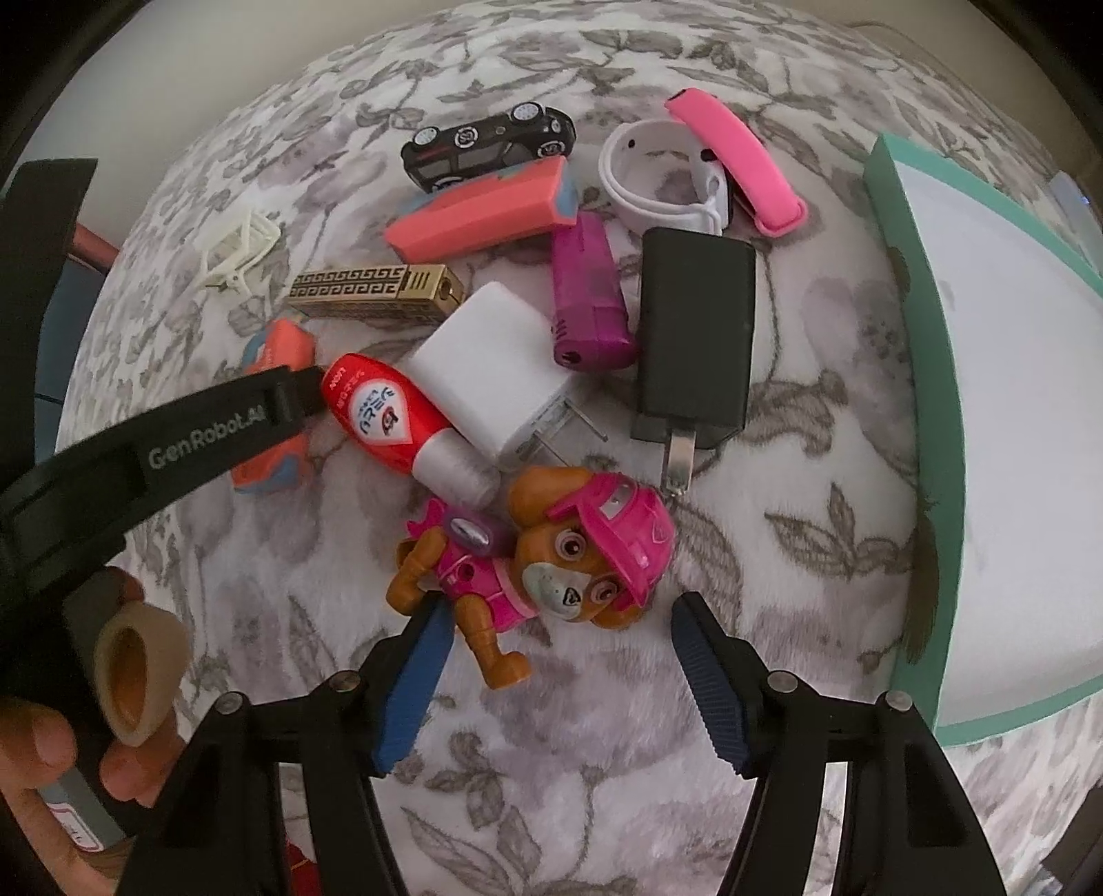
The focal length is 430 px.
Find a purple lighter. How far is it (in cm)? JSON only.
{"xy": [591, 316], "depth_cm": 10.4}
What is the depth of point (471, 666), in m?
0.130
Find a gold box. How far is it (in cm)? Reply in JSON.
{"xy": [411, 293], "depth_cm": 13.0}
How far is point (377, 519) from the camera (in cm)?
14.3
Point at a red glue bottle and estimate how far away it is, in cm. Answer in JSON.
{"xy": [380, 409], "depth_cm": 12.4}
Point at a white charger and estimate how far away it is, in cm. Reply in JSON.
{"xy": [488, 368], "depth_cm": 11.3}
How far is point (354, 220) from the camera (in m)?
0.168
